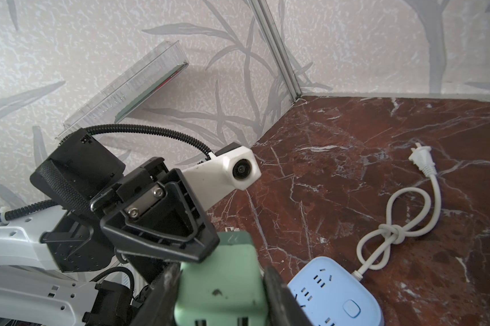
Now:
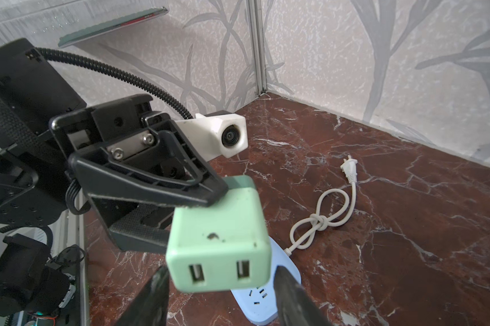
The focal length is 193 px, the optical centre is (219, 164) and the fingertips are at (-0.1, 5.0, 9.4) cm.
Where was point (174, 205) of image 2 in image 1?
[177, 260]
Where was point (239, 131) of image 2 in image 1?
[249, 163]
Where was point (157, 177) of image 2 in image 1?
[161, 234]
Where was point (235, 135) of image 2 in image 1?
[246, 167]
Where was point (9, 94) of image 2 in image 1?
[71, 171]
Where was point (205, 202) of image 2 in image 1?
[196, 259]
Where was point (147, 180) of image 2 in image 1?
[155, 238]
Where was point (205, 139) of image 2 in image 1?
[218, 177]
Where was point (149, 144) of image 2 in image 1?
[159, 196]
